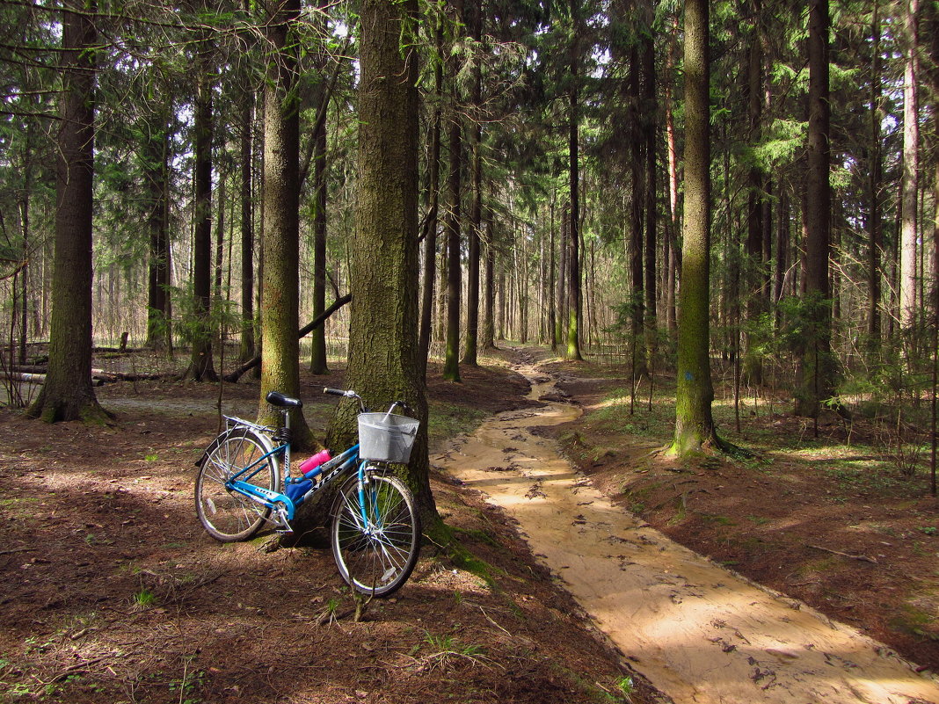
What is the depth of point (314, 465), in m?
3.75
